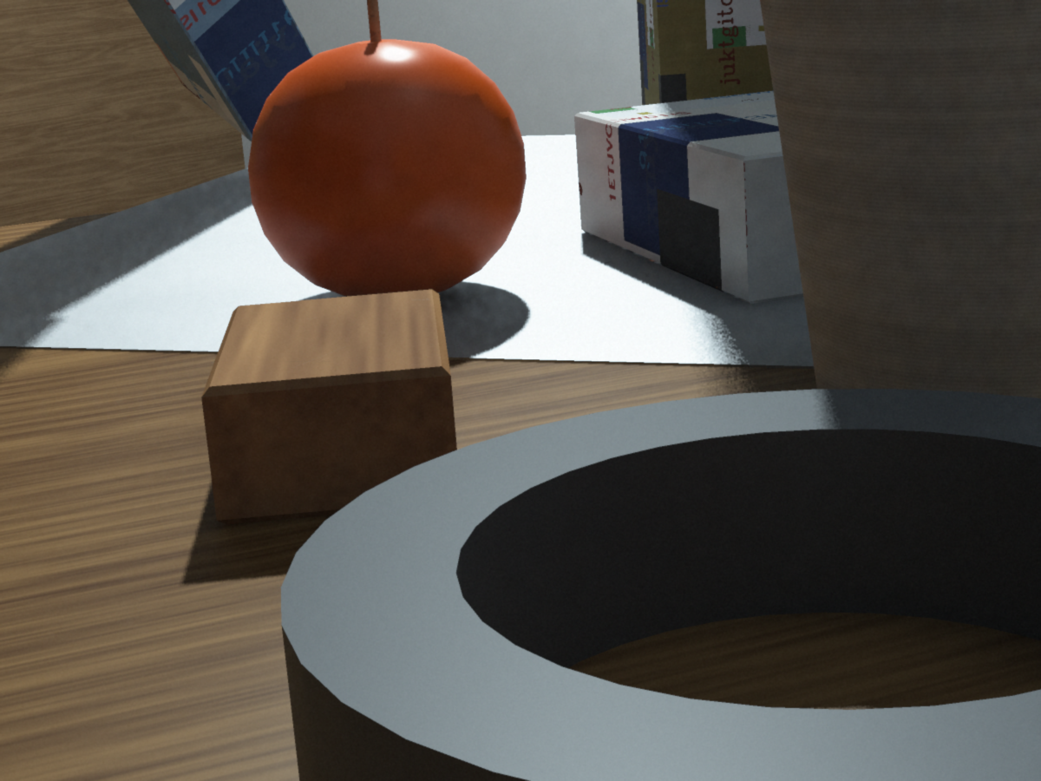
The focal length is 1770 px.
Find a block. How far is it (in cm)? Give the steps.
Location: (324, 402)
Edge pixels: (204, 417), (452, 395)
Size in the image = sqrt((452 - 204)**2 + (417 - 395)**2) = 249 px
Actual size ~ 3.7 cm
Depth = focal length * actual size / size in the image = 1770 * 3.7 / 249 = 26.3 cm
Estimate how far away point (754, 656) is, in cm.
21.1
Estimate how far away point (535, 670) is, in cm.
15.4
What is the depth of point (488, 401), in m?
0.325
